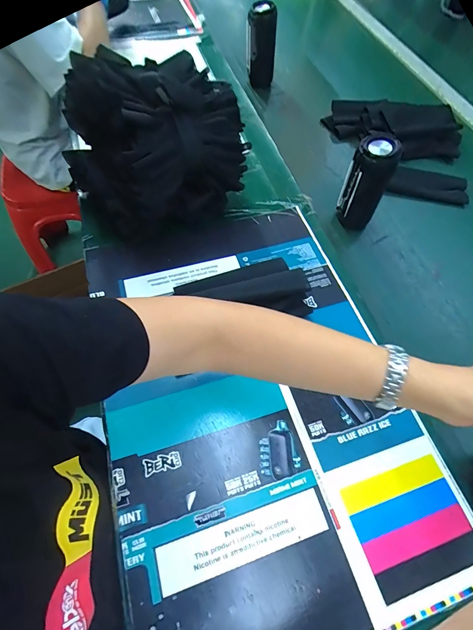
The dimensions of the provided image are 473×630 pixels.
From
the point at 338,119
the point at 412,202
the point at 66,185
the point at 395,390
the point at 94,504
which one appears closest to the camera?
the point at 94,504

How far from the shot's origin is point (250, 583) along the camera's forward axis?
1.043 ft

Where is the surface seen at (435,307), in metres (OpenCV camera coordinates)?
(0.307, -0.012, 0.490)

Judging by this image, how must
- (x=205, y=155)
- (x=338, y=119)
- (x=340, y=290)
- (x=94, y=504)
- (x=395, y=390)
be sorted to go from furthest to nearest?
(x=338, y=119), (x=340, y=290), (x=205, y=155), (x=395, y=390), (x=94, y=504)

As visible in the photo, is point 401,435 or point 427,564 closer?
point 427,564

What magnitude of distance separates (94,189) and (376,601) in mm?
621

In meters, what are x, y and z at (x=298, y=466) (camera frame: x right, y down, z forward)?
(0.073, 0.178, 0.372)

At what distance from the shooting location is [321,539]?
34.0cm

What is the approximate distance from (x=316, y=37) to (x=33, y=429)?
1.558 m

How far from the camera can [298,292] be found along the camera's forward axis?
17.14 inches

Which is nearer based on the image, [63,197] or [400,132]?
[400,132]

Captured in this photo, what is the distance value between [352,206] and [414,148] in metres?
0.272

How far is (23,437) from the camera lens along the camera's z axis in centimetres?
17.1

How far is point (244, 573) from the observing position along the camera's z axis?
1.055 feet

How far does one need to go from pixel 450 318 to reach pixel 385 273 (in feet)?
0.381

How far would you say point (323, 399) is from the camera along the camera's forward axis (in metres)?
0.412

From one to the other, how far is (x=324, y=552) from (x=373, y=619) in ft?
0.220

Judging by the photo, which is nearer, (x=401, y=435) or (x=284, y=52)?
(x=401, y=435)

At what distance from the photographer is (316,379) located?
11.92 inches

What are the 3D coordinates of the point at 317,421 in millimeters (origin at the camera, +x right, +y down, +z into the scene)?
(103, 135, 399)

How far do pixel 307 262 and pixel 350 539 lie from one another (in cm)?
36.9

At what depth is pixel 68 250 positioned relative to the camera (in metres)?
1.133

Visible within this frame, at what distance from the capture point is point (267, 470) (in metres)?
0.369
